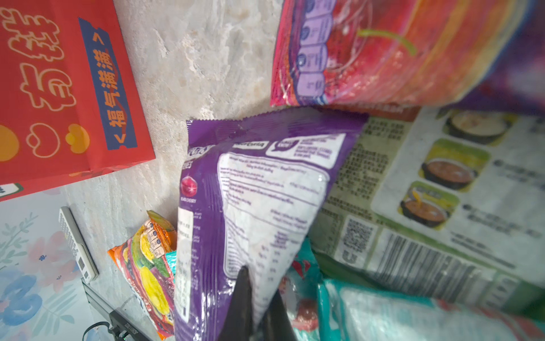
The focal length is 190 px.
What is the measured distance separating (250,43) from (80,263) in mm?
601

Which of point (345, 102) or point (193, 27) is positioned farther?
point (193, 27)

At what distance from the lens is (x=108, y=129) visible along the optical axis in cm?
16.5

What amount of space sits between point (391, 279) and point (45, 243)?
2.438 feet

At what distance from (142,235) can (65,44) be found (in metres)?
0.161

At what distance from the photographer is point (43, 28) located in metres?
0.135

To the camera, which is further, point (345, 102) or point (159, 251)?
point (159, 251)

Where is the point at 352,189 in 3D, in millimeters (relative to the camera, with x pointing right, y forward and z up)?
(47, 95, -9)

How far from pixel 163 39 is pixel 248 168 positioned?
0.145 meters

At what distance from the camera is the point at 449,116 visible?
7.3 cm

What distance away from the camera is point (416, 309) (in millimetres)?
81

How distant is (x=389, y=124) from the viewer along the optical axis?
0.084 metres

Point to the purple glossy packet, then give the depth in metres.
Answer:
[259,192], 0.080 metres

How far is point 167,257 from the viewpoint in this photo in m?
0.175

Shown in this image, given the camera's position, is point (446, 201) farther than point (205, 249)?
No

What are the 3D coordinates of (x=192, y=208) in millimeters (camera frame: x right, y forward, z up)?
(-39, 113, -21)

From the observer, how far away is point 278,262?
2.80 inches

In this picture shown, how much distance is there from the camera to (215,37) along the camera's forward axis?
0.132m
